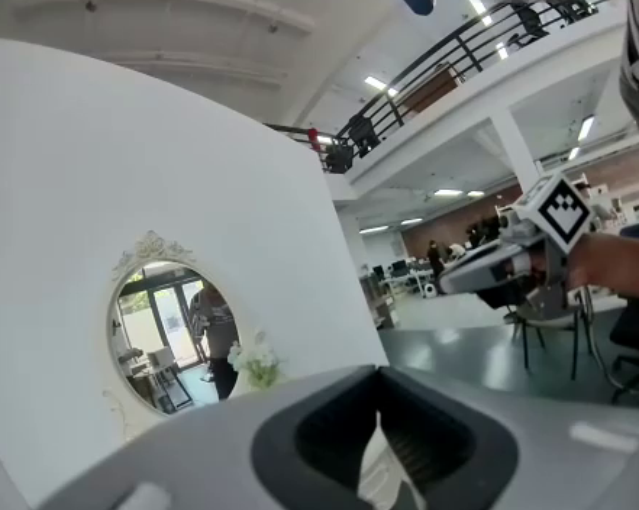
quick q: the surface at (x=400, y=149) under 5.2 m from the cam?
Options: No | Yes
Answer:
Yes
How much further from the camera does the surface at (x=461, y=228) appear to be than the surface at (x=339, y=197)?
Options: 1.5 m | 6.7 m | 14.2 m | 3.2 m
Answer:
1.5 m
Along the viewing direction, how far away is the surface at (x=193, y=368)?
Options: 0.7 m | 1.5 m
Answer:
0.7 m
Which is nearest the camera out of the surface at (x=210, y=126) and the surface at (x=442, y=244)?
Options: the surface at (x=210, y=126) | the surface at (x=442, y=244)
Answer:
the surface at (x=210, y=126)
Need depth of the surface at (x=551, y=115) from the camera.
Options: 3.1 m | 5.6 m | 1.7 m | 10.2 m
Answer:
1.7 m
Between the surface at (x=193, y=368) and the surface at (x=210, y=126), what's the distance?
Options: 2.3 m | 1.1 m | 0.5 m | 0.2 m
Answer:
1.1 m
